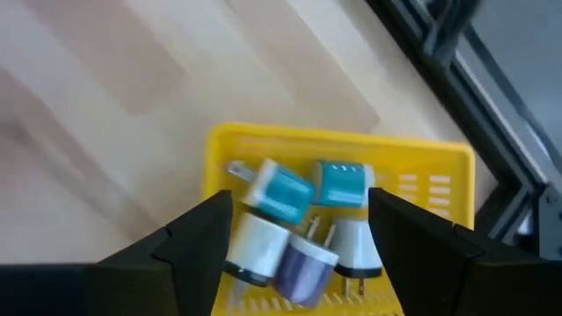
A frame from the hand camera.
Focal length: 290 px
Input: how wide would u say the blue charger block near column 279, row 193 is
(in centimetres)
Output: Around 3.5 cm
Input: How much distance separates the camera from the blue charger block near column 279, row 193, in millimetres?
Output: Around 156 mm
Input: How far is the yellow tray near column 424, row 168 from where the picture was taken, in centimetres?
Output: Around 19.3 cm
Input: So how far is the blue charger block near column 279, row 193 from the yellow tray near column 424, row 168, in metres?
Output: Around 0.106 m
